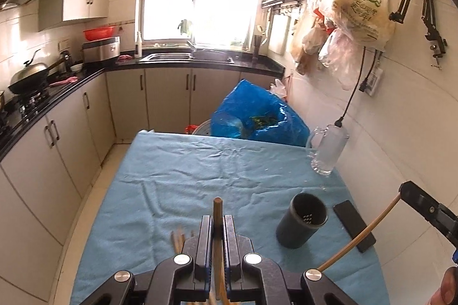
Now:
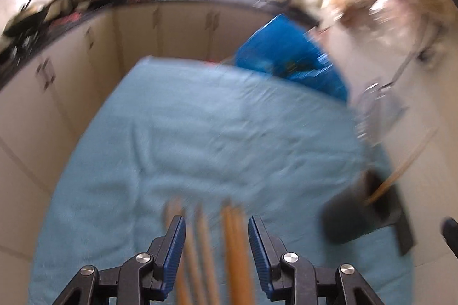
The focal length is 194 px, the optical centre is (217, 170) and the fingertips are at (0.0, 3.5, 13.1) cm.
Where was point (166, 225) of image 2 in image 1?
[173, 245]
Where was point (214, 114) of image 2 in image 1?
[199, 171]
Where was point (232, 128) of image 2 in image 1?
[212, 180]
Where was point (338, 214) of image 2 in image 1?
[284, 226]
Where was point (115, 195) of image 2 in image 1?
[137, 230]
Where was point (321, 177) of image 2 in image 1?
[278, 205]
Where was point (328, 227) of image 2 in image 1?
[281, 238]
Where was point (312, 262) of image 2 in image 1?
[278, 264]
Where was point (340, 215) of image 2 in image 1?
[286, 227]
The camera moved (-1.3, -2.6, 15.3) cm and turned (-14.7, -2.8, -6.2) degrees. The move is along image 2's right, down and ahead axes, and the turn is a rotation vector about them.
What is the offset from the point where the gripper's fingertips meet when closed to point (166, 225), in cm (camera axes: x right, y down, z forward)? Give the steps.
Match in image 1: (173, 245)
Lens distortion: too large to triangulate
Depth ≈ 22.5 cm
Right of the camera ≈ -6.2 cm
Down from the camera ≈ 6.8 cm
Offset = (right, down, depth) − fingertips = (-6.2, 6.8, 22.5) − (0.0, 3.5, 13.1) = (-6.2, 3.3, 9.4) cm
Would the fingertips close on that exact spot? no
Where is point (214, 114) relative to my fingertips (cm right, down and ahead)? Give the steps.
Match in image 1: (199, 171)
Lens distortion: small
With the camera's turn undone = (199, 171) rotated by (14.7, 2.8, 6.2) degrees = (211, 119)
Parallax in y = 119 − 114 = 5 px, too small to triangulate
Depth ≈ 34.1 cm
Right of the camera ≈ -0.5 cm
Down from the camera ≈ -10.2 cm
Offset = (right, down, depth) − fingertips = (-0.5, -10.2, 34.1) − (0.0, 3.5, 13.1) = (-0.5, -13.7, 21.0) cm
Would the fingertips close on that exact spot? no
